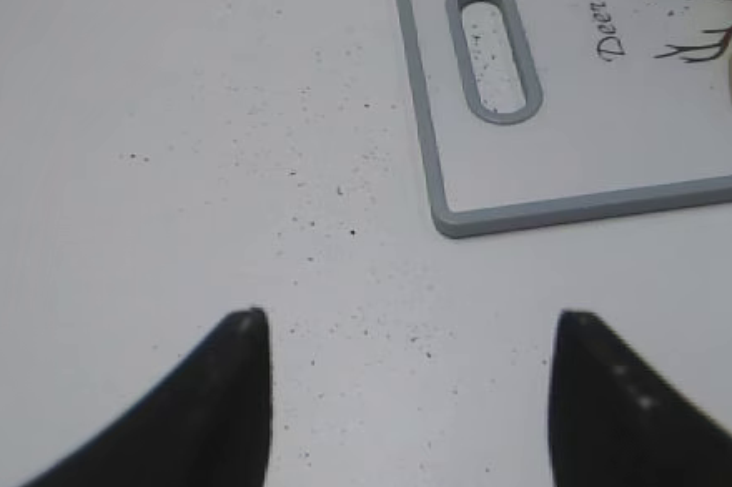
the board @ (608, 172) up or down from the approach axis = down
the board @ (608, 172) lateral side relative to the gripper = right
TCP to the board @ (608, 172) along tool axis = 259 mm
